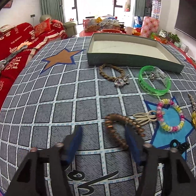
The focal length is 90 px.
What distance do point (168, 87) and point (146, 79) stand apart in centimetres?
5.6

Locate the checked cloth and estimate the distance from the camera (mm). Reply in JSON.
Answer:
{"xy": [57, 98], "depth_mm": 162}

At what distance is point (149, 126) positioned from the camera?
0.121 metres

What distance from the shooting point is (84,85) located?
7.01 inches

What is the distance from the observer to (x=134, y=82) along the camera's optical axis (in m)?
0.179

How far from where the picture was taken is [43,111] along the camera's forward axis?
0.147 metres

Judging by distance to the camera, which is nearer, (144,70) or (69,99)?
(69,99)

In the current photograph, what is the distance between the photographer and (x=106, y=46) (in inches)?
11.49

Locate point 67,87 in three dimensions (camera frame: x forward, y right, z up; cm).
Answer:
(17.7, -6.0, 2.0)

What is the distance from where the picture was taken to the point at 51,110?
146 millimetres

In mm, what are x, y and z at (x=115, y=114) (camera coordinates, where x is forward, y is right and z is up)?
(131, 26, -24)

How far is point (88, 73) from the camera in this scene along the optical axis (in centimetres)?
20.0

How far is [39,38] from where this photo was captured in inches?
41.20

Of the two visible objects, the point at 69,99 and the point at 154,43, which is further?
the point at 154,43

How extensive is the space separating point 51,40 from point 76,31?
43.27 inches

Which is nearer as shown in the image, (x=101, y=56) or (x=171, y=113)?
(x=171, y=113)

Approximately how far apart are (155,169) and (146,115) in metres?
0.099

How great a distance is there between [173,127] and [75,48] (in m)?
0.364
